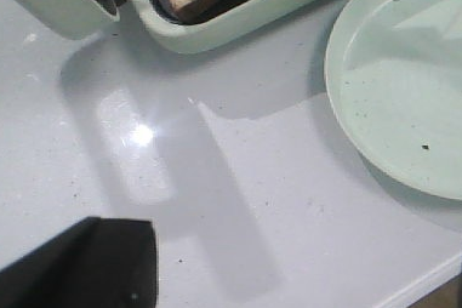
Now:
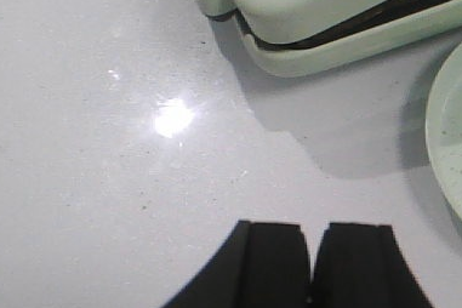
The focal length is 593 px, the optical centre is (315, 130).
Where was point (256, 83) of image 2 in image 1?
[169, 64]
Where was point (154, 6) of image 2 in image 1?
hidden
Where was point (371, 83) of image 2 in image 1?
[277, 47]
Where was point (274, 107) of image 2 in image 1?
[189, 83]
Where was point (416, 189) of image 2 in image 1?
[327, 138]
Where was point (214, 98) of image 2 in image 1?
[131, 84]
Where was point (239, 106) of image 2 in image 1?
[156, 87]
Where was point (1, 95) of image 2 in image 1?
out of view
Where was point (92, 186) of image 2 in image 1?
[26, 182]
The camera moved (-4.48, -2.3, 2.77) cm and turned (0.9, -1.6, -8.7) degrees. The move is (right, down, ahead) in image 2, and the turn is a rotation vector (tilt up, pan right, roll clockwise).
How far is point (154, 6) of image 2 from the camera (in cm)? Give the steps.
In image 1: hidden, so can't triangulate
Estimated depth ≈ 43.8 cm
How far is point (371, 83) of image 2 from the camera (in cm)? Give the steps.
In image 1: (277, 47)
Lens distortion: small
With the camera's turn undone = (277, 47) rotated by (-0.9, 1.6, 8.7) degrees = (306, 53)
Disparity in x = 306 − 371 = -65 px
Pixels from centre = 306 − 315 = -9 px
Depth = (focal length × move right − pixels from centre × move ahead) ÷ disparity = (593 × (-4.48) − (-9) × 2.77) ÷ (-65) = (-2656.64 − (-24.93)) ÷ (-65) = -2631.71 ÷ (-65) = 40.5 cm
